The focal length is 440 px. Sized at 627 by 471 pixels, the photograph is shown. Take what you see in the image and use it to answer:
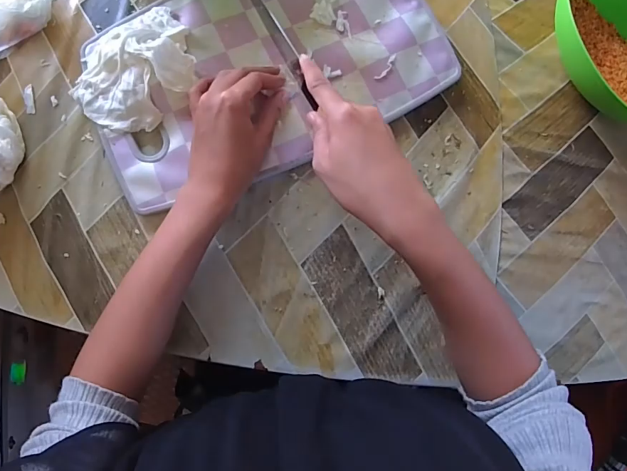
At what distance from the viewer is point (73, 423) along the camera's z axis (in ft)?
0.88

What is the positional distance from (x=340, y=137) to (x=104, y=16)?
314 millimetres

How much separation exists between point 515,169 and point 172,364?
392 mm

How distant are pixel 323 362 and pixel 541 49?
0.42 meters

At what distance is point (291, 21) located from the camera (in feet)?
1.33

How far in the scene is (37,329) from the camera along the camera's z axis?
0.70 meters

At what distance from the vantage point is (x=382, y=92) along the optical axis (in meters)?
0.40

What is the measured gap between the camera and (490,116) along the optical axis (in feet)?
1.39

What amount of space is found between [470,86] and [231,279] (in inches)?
12.31

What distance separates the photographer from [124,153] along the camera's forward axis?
378 mm

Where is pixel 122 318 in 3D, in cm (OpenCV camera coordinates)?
(-14.4, 6.7, 31.3)

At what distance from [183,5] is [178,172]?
0.587ft

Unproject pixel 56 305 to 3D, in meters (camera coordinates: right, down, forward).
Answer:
(-0.248, 0.076, 0.374)

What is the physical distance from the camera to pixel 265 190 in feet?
1.32

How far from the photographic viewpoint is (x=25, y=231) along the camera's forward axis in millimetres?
379

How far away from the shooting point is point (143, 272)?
32.6 cm

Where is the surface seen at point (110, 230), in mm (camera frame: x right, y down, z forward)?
(-193, -2, 388)

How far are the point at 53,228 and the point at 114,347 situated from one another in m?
0.16
